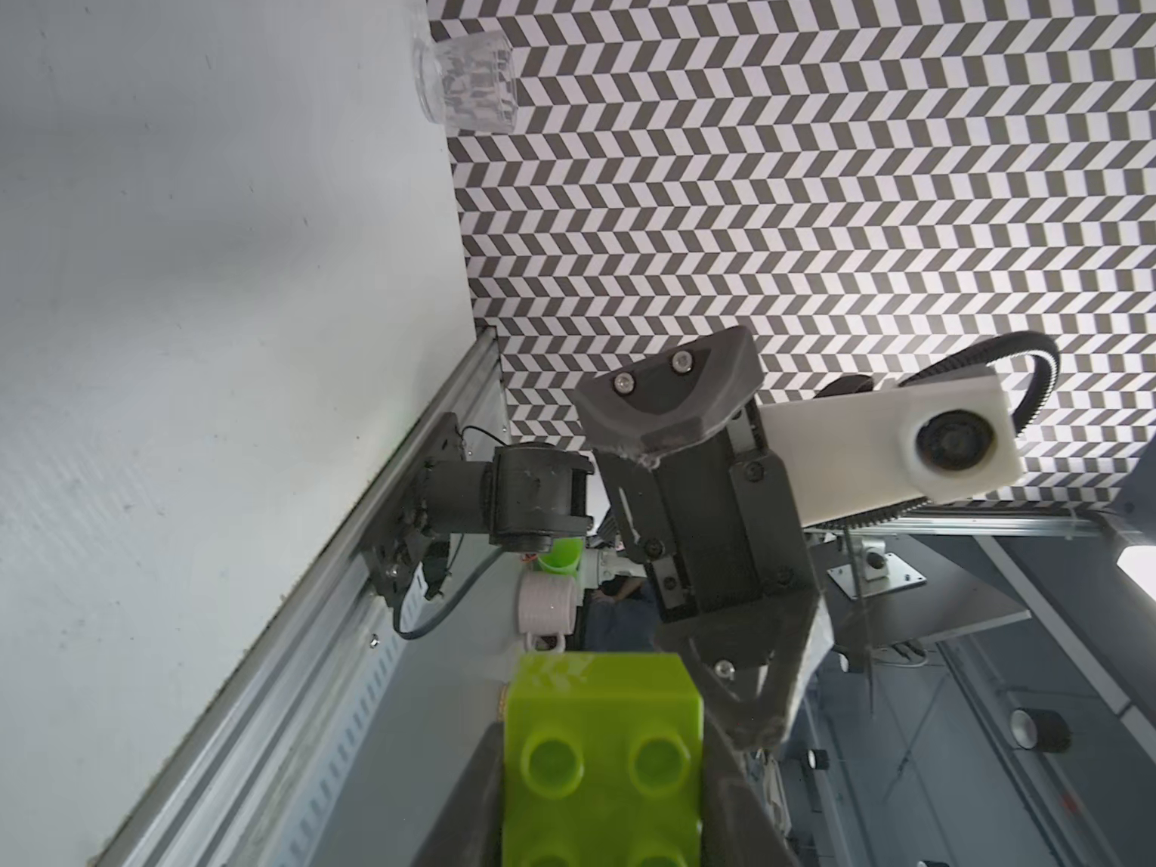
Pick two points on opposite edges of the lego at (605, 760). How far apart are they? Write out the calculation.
True size ≈ 2.9 cm
Endpoints: (505, 760), (701, 760)
Size in the image = 701 − 505 = 196 px
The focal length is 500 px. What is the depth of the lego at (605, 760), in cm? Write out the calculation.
Depth = focal length × true size ÷ size in the image = 500 × 2.9 ÷ 196 = 7.4 cm
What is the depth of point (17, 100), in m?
0.17
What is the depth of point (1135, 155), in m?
0.53
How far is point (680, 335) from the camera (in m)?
0.68
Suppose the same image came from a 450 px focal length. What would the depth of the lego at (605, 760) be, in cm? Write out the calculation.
Depth = focal length × true size ÷ size in the image = 450 × 2.9 ÷ 196 = 6.7 cm
